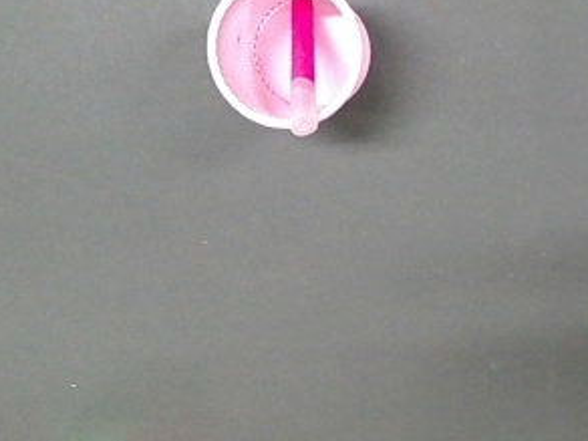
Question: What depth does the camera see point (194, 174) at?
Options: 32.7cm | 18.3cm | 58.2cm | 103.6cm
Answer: 58.2cm

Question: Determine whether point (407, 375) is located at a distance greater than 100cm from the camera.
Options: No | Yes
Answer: No

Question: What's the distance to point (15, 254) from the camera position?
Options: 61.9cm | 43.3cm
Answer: 61.9cm

